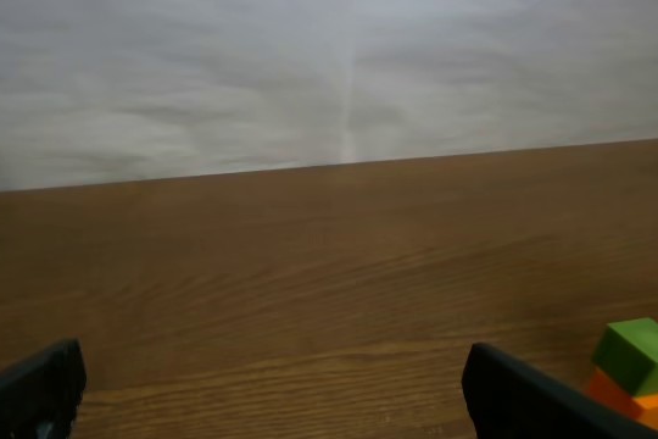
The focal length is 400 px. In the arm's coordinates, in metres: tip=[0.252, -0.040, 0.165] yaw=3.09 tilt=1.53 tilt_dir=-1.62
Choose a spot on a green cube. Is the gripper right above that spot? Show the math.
Green cube: at (634, 355)
Spot straight below the gripper: below the image
Offset right in the image ~ 0.191 m
Offset up in the image ~ 0.086 m
Image right, in the arm's axes = (cos(yaw), sin(yaw)) = (cos(3.09), sin(3.09)) = (-0.999, 0.052)
Image up, in the arm's axes = (-sin(yaw), cos(yaw)) = (-0.052, -0.999)
Move = offset right * image right + offset up * image up = 0.191 * (-0.999, 0.052) + 0.086 * (-0.052, -0.999) = (-0.195, -0.076) m
New position = tip + move = (0.252, -0.040) + (-0.195, -0.076) = (0.057, -0.116) m
Distance to move = sqrt((-0.195)**2 + (-0.076)**2) = 0.209 m
Lined up (within 0.02 m)? 0.209 >= 0.02, so no
